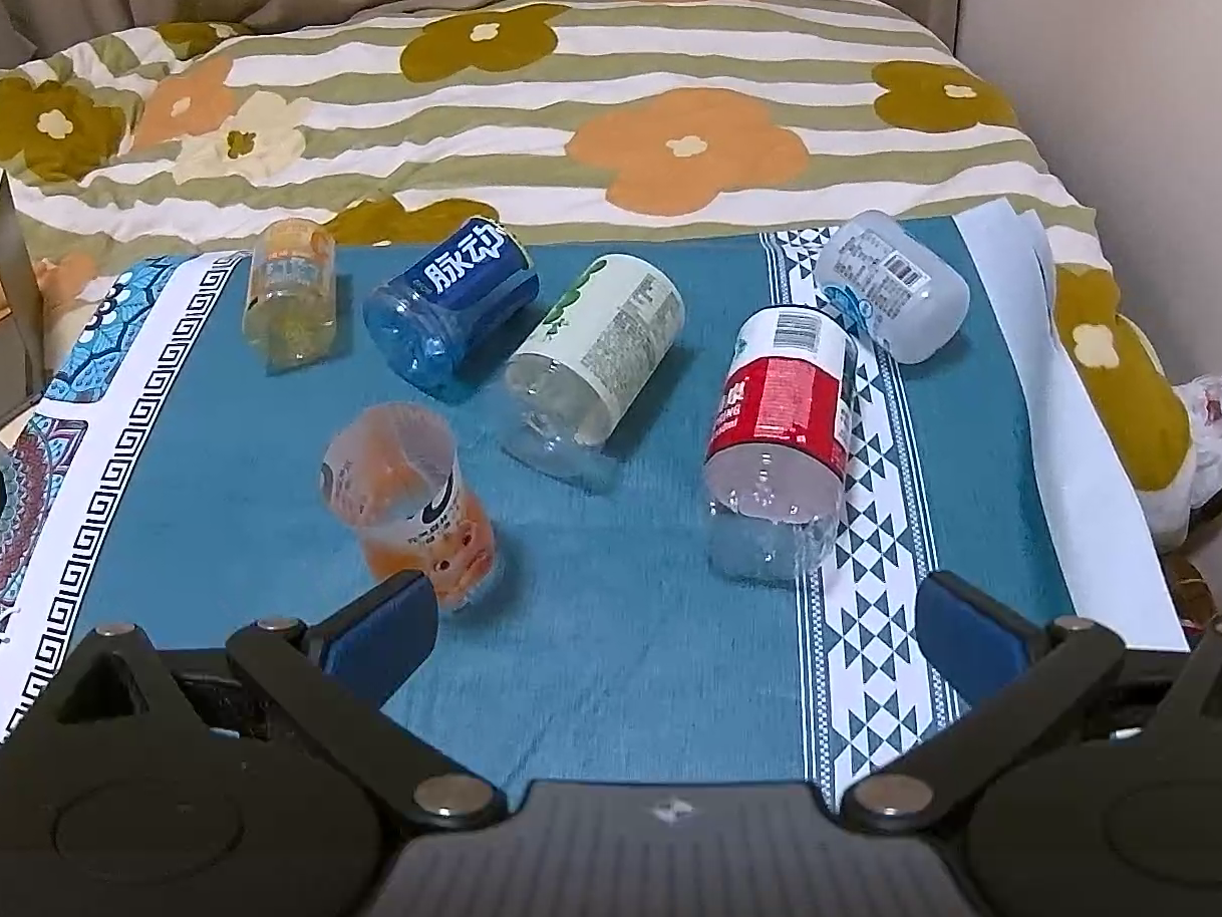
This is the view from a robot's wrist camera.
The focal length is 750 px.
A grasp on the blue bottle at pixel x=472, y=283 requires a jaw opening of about fifty-six millimetres.
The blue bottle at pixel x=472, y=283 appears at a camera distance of three hundred eighty-nine millimetres.
